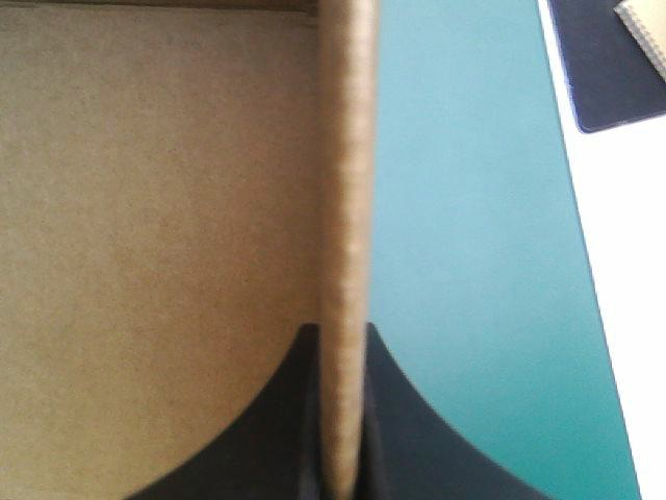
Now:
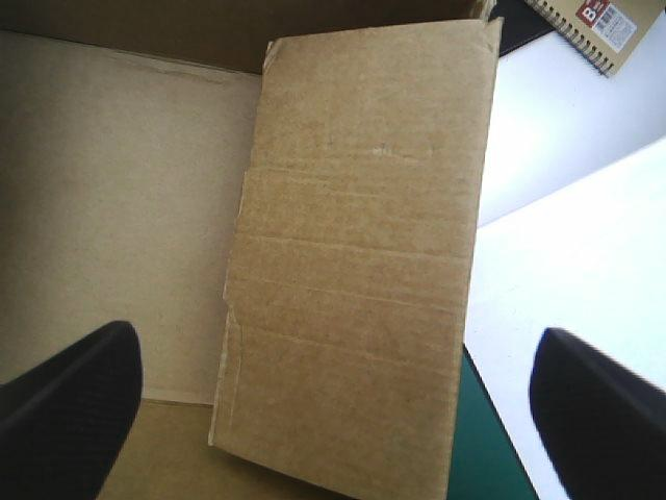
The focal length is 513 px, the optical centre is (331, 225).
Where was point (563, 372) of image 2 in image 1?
on the gripper
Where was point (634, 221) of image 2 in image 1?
out of view
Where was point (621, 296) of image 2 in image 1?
out of view
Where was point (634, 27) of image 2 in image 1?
out of view
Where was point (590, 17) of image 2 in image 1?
out of view
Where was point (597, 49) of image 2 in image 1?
out of view
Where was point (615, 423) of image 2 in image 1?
on the gripper
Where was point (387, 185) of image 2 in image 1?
out of view
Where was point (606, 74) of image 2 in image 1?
out of view
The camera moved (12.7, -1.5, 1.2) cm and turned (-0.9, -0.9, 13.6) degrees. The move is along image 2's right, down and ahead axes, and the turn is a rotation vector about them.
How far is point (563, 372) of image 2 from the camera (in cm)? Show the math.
Same point in image 1: it moves with the camera, so can't triangulate
Depth ≈ 10.8 cm
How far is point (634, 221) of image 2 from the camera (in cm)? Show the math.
Same point in image 1: out of view, so can't triangulate
Depth ≈ 32.1 cm
